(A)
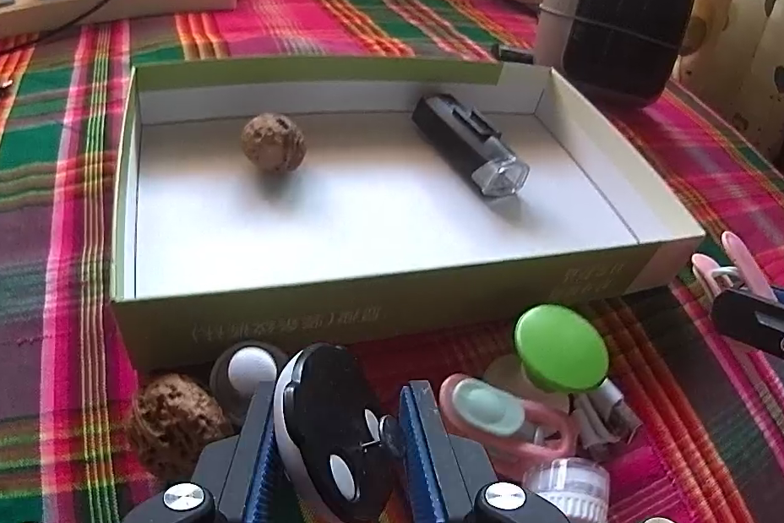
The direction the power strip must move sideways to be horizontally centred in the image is right.
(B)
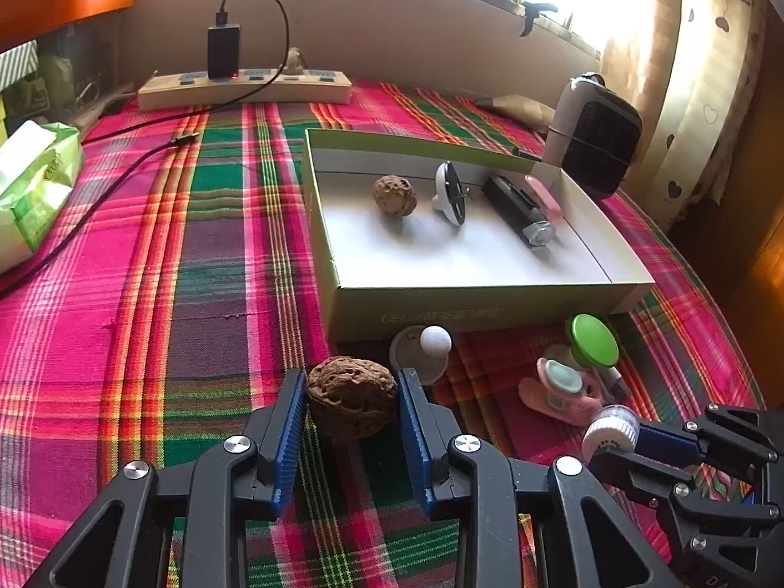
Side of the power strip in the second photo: left.
